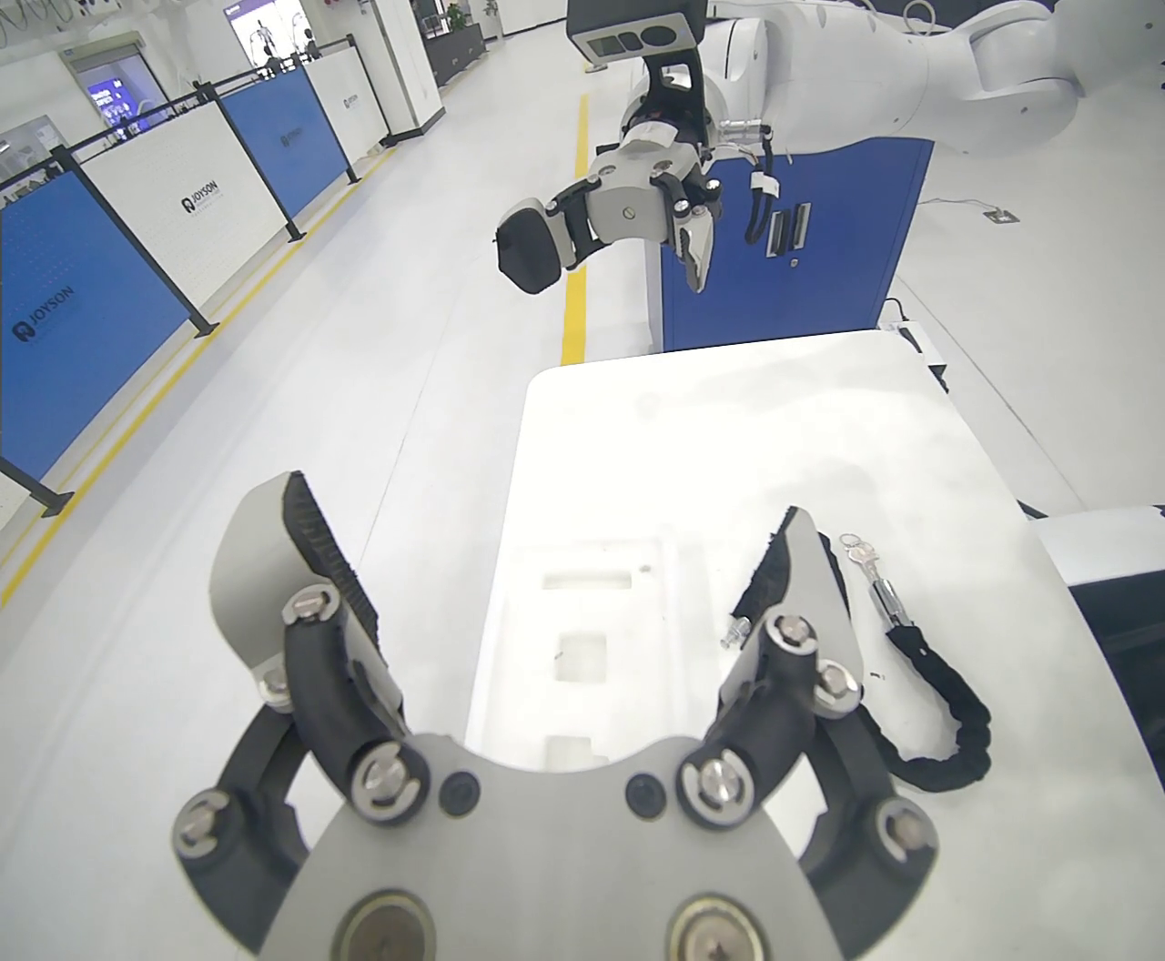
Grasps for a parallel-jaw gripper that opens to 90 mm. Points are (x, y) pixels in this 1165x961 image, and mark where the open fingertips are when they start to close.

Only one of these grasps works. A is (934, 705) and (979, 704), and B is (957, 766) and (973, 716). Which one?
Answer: A

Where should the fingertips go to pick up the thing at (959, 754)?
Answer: [[920, 735], [996, 702]]

